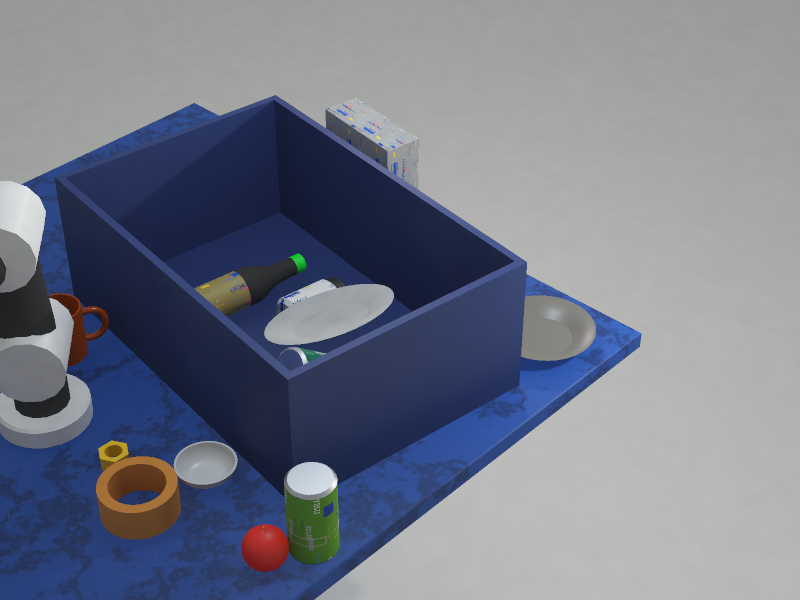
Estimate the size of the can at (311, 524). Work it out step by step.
Actual size ≈ 13.1 cm
Edges: (310, 462), (313, 563)
Size in the image = √((313 − 310)² + (563 − 462)²) = 101 px
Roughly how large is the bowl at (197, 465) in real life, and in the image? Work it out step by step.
Actual size ≈ 8.3 cm
Edges: (174, 465), (236, 465)
Size in the image = 236 − 174 = 62 px
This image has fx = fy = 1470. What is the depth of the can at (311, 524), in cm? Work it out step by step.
Depth = focal length × actual size ÷ size in the image = 1470 × 13.1 ÷ 101 = 190.7 cm
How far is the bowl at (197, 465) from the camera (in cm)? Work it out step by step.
Depth = focal length × actual size ÷ size in the image = 1470 × 8.3 ÷ 62 = 196.8 cm
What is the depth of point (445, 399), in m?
2.04
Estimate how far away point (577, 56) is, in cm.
477.8
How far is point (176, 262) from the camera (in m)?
2.38
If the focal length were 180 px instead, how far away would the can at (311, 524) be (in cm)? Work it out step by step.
Depth = focal length × actual size ÷ size in the image = 180 × 13.1 ÷ 101 = 23.3 cm
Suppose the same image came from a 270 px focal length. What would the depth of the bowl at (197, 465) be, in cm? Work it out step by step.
Depth = focal length × actual size ÷ size in the image = 270 × 8.3 ÷ 62 = 36.1 cm
